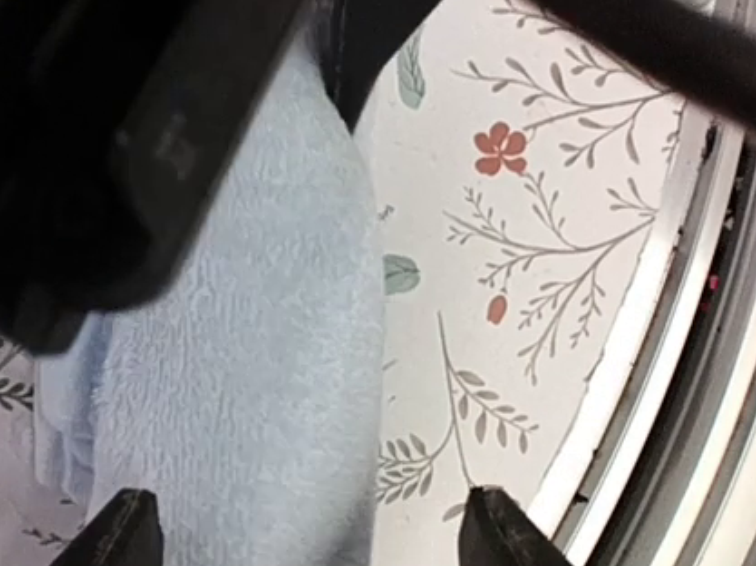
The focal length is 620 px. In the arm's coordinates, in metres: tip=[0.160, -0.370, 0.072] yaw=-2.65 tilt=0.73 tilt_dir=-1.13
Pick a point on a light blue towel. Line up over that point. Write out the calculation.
Light blue towel: at (225, 398)
Where the gripper would land: (309, 509)
Gap right in the image ≈ -0.015 m
Gap up in the image ≈ 0.021 m
Image right, in the arm's axes = (cos(yaw), sin(yaw)) = (cos(-2.65), sin(-2.65)) = (-0.882, -0.472)
Image up, in the arm's axes = (-sin(yaw), cos(yaw)) = (0.472, -0.882)
Move = gap right × image right + gap up × image up = -0.015 × (-0.882, -0.472) + 0.021 × (0.472, -0.882) = (0.023, -0.011) m
Target = tip + move = (0.160, -0.370) + (0.023, -0.011) = (0.183, -0.381) m
Distance to move = √(0.023² + (-0.011)²) = 0.025 m
Lined up before moving (within 0.02 m)? 0.025 ≥ 0.02, so no
